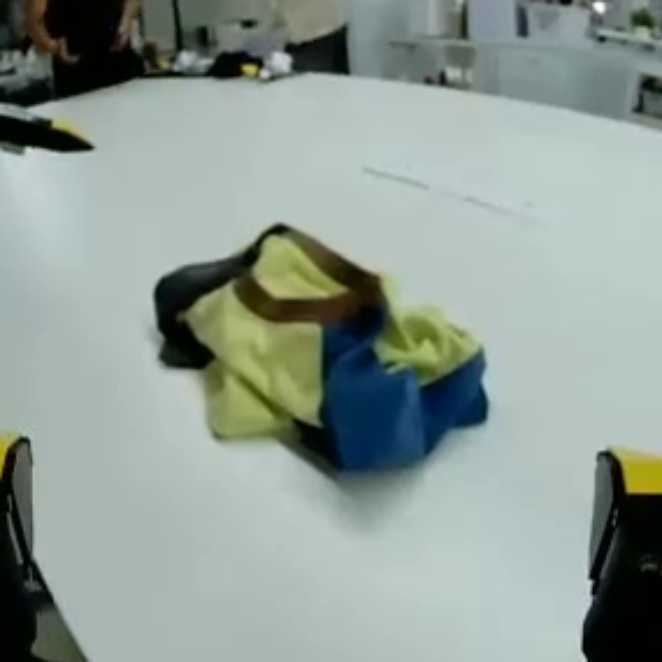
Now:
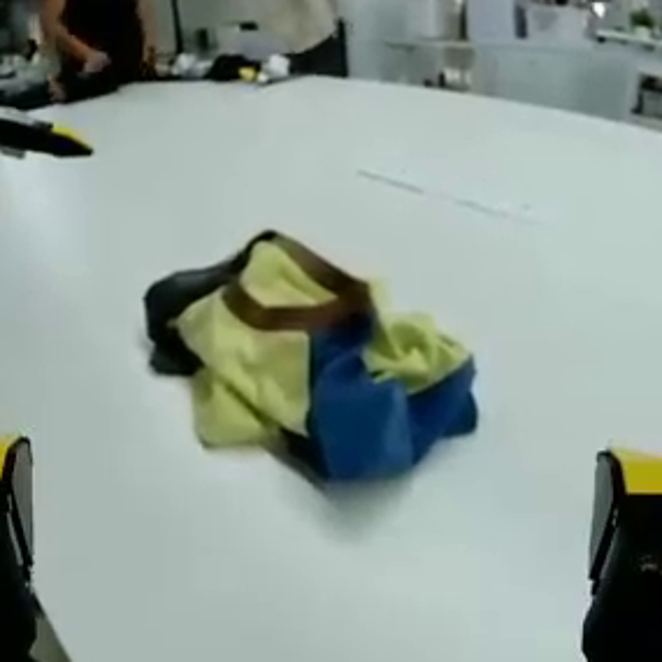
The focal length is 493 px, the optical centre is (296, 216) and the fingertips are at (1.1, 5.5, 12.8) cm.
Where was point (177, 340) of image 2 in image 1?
[187, 333]
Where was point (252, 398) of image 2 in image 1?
[264, 389]
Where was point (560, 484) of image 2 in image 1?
[566, 479]
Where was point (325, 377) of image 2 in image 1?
[338, 369]
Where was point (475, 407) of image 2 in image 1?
[485, 398]
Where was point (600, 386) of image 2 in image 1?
[606, 379]
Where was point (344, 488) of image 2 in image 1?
[357, 479]
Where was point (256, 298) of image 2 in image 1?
[268, 290]
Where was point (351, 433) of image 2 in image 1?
[364, 423]
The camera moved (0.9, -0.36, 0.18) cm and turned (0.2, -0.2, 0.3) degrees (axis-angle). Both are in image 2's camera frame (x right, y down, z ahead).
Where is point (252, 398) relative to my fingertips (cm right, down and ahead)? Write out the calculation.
In image 1: (264, 389)
Lens distortion: small
With the camera's turn undone = (264, 389) rotated by (-0.2, 0.2, -0.3) degrees = (267, 391)
Shift in x = 267 − 252 = 15 px
Pixels from centre = 267 − 296 = -29 px
Depth = (focal length × move right − pixels from centre × move ahead) / shift = (493 × 0.9 − (-29) × 0.18) / 15 = (443.7 − (-5.22)) / 15 = 448.92 / 15 = 29.9 cm
Right of the camera ≈ -2.8 cm
Down from the camera ≈ 11.6 cm
Offset = (right, down, depth) − fingertips = (-2.8, 11.6, 29.9) − (1.1, 5.5, 12.8) = (-3.9, 6.1, 17.1) cm
Between the fingers? no
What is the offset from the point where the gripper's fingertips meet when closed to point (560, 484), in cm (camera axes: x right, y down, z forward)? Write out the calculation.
In image 1: (566, 479)
Lens distortion: too large to triangulate
Estimated depth ≈ 22.3 cm
Right of the camera ≈ 15.2 cm
Down from the camera ≈ 15.4 cm
Offset = (right, down, depth) − fingertips = (15.2, 15.4, 22.3) − (1.1, 5.5, 12.8) = (14.1, 9.9, 9.5) cm
Between the fingers? no
